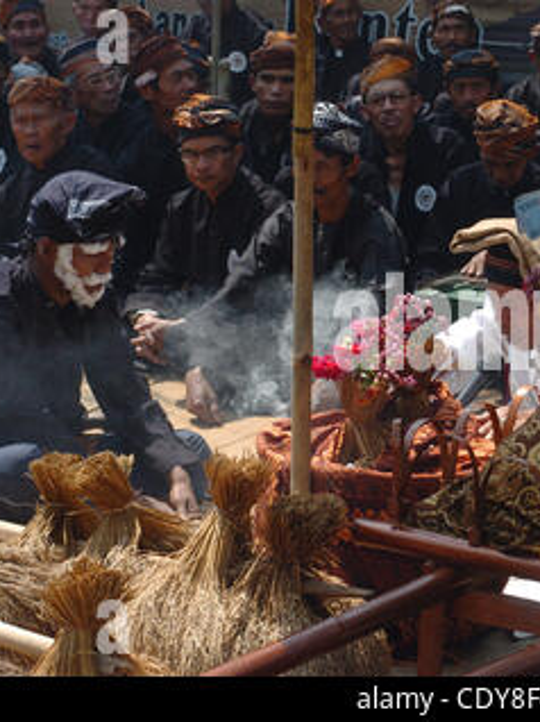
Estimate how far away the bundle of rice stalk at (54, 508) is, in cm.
330.5
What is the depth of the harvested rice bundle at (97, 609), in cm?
228.3
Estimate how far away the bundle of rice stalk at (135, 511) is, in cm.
325.6
